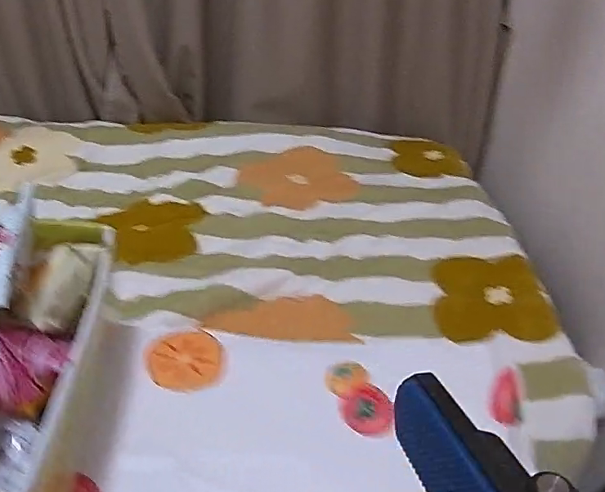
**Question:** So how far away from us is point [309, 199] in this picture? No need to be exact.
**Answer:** Roughly 110 cm.

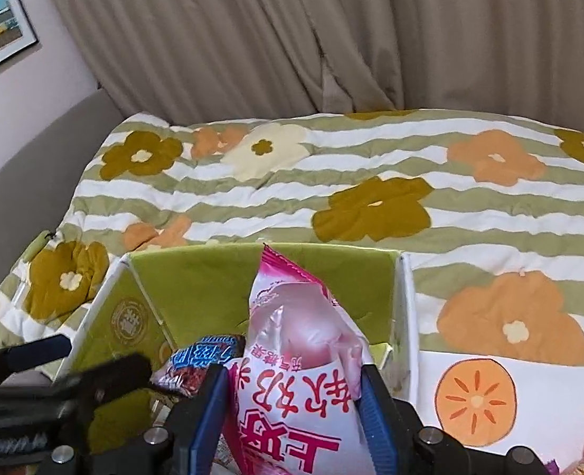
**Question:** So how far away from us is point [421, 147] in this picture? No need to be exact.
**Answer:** Roughly 81 cm.

